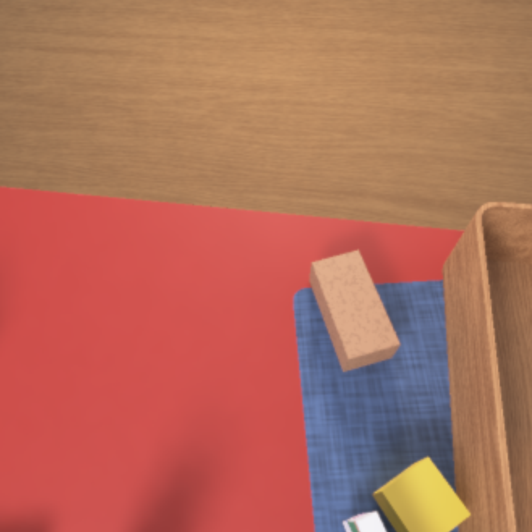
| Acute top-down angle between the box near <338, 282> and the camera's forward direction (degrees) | 14 |
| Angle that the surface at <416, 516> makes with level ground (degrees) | 0 |
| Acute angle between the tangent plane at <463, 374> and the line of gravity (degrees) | 0 |
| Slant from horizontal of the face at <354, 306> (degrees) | 0 |
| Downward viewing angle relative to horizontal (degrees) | 64 |
